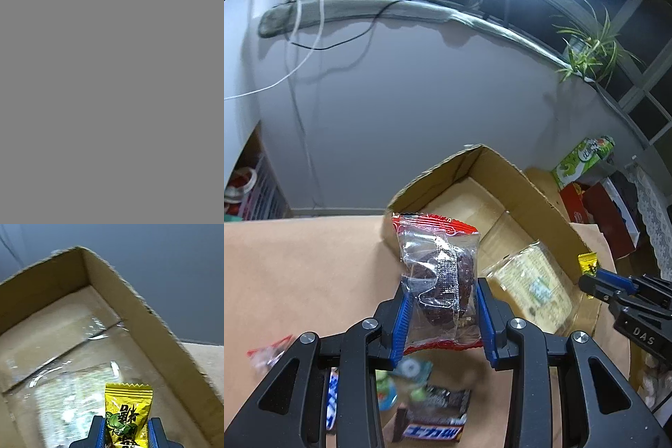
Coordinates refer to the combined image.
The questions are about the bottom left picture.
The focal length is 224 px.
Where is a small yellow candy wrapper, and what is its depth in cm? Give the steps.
Location: (127, 421)
Opposite edges: (105, 424), (147, 425)
Apparent size = √((147 − 105)² + (425 − 424)²) = 42 px
Physical size ≈ 2.2 cm
Depth = focal length × physical size ÷ apparent size = 224 × 2.2 ÷ 42 = 11.7 cm
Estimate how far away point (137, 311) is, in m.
0.194
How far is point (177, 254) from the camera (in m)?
0.543
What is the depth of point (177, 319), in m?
0.816
